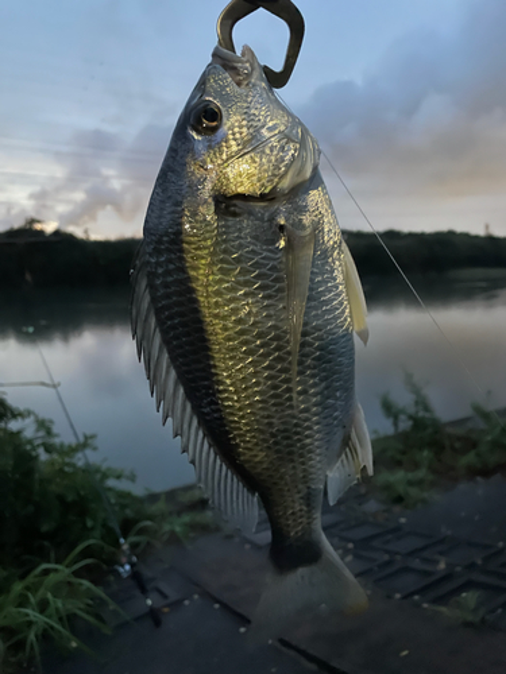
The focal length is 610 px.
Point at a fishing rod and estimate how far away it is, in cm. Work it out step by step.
Pixel: (124, 549)
Edges: (30, 282), (159, 624)
Size in pixels = √((159 − 30)² + (624 − 282)²) = 366 px
Physical size ≈ 130.0 cm
Depth = focal length × physical size ÷ size in pixels = 610 × 130.0 ÷ 366 = 216.7 cm
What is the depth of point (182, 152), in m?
0.954
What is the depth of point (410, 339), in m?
2.524
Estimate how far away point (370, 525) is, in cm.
252.3
